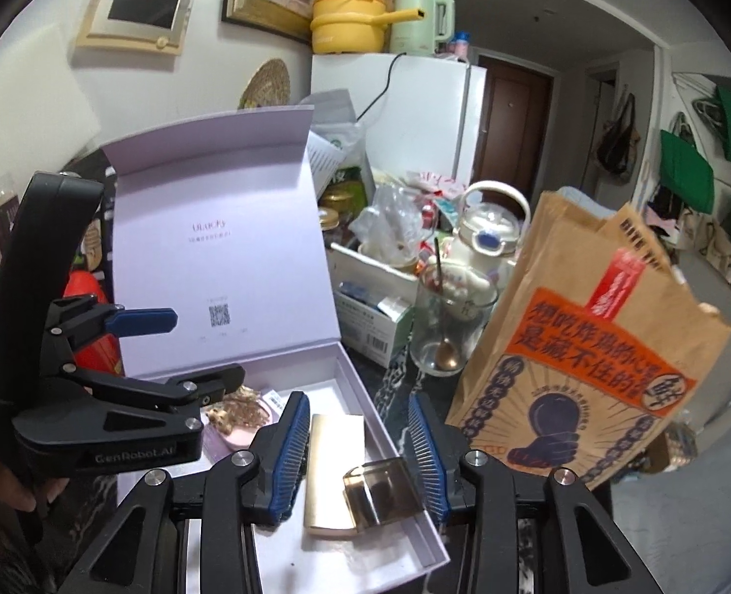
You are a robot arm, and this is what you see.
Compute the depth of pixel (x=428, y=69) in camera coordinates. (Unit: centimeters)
~66.1 centimeters
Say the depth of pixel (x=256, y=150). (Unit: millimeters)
~289 millimeters
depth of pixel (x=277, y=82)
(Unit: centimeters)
~49.1 centimeters
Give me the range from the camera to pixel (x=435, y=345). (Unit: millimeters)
~340 millimeters
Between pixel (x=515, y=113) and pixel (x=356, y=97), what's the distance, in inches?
~122.8 inches
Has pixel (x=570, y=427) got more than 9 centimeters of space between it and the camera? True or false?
true
